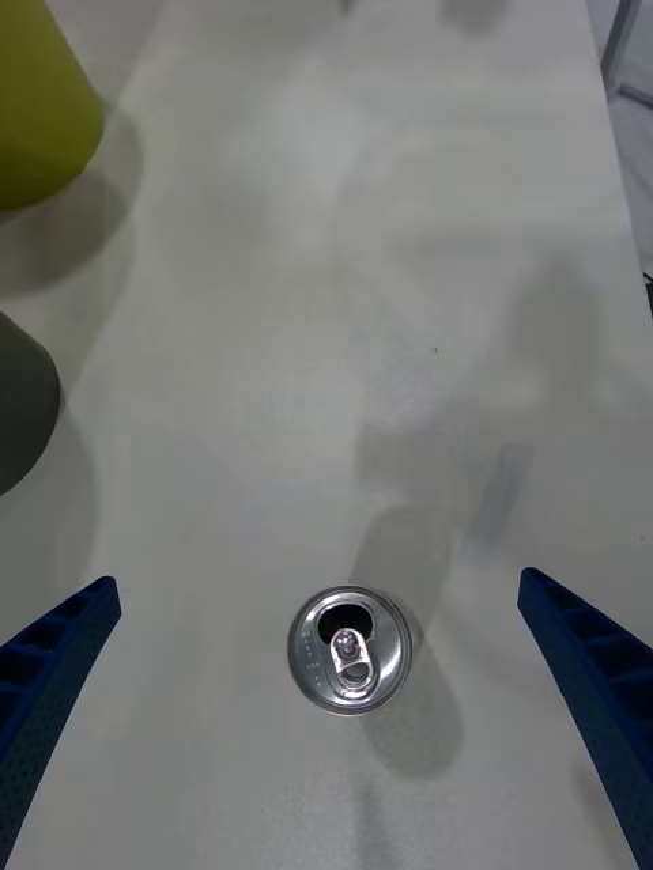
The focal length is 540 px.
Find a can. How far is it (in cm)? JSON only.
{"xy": [340, 650], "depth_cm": 22.3}
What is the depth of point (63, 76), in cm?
43.7
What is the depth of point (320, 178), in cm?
42.8
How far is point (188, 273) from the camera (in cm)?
42.8
